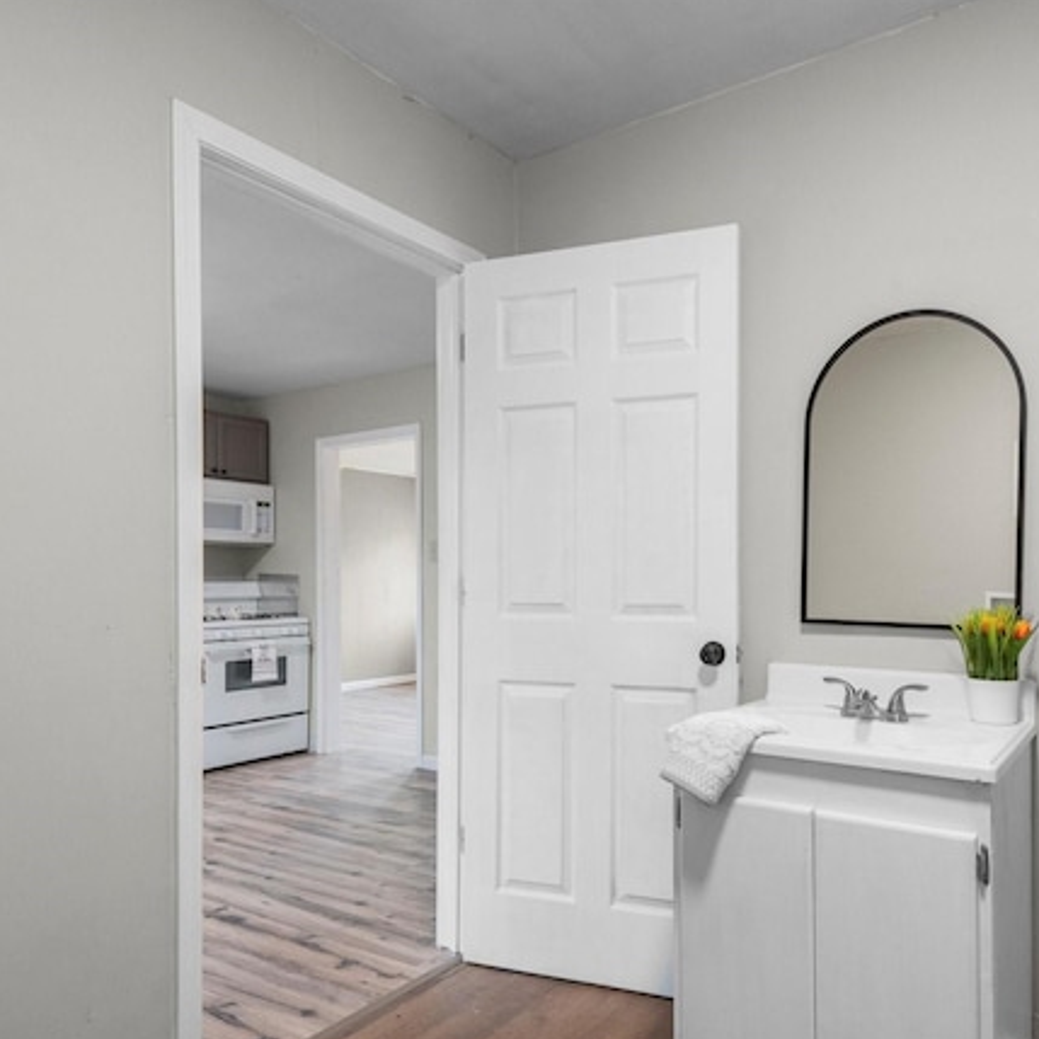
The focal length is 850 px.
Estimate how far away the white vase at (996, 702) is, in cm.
192.2
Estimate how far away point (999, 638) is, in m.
1.919
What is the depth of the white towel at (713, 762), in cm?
179.4
